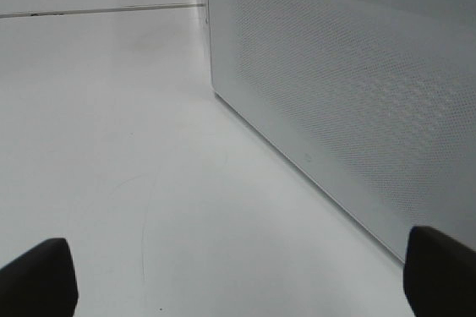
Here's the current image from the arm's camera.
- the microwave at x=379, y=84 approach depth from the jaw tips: 21 cm
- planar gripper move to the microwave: right: 10 cm, up: 2 cm
